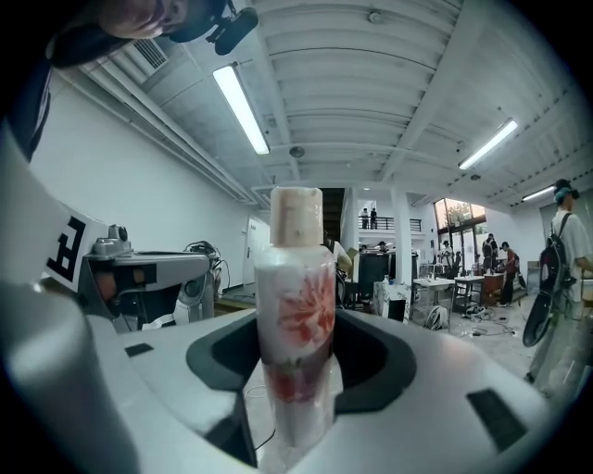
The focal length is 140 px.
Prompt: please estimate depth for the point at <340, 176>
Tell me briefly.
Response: In camera coordinates, the point at <340, 176> has a depth of 2.63 metres.

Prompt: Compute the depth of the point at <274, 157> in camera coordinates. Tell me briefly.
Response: Measured from the camera, the point at <274, 157> is 2.27 metres away.

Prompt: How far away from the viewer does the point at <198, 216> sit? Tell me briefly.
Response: The camera is separated from the point at <198, 216> by 2.25 metres.

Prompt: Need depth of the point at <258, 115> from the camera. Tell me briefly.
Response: The point at <258, 115> is at a depth of 1.41 metres.

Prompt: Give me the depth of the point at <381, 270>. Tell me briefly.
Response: Measured from the camera, the point at <381, 270> is 2.53 metres away.

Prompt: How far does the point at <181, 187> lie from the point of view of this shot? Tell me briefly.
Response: In camera coordinates, the point at <181, 187> has a depth of 1.81 metres.

